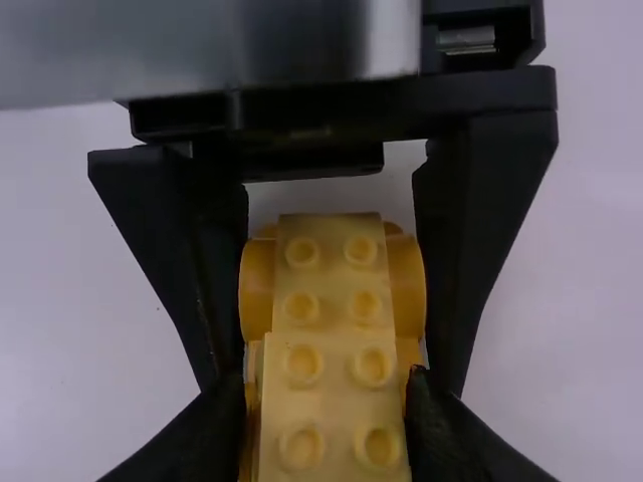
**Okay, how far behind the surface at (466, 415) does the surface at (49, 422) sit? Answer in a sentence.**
The gap is 2.3 inches.

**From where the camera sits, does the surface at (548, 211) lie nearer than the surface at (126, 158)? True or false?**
False.

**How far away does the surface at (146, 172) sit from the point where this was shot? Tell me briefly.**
3.3 inches or so.

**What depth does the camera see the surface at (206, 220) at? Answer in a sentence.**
It's 3.9 inches away.

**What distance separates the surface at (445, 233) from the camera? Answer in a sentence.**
The surface at (445, 233) sits about 3.7 inches away.

